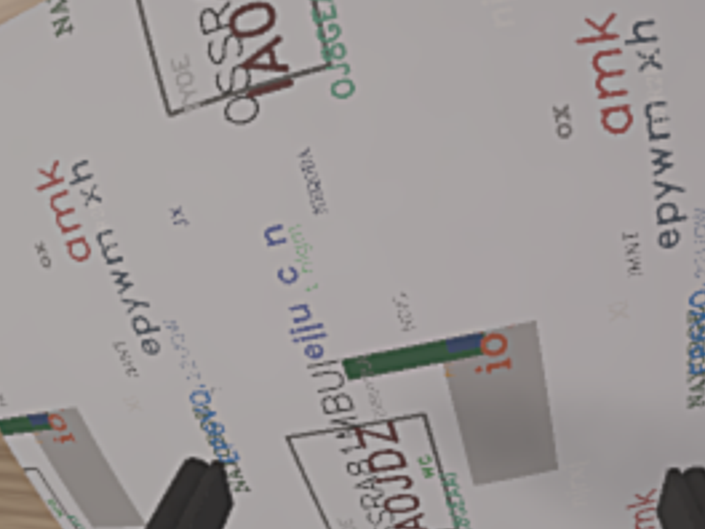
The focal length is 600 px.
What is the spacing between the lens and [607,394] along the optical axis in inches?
5.36

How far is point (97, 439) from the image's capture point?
160 mm

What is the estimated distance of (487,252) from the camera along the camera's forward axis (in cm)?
12.7

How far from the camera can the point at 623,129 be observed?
0.113 m

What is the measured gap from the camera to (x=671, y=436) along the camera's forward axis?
139 mm

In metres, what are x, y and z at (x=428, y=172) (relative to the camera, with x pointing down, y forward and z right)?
(-0.019, 0.122, 0.015)

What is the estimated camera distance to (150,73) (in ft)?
0.397

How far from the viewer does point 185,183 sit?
12.9 cm

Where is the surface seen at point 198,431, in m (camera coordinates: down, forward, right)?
(0.044, 0.154, -0.042)

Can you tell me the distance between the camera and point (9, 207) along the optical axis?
13.6cm

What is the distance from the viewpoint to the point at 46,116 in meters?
0.127
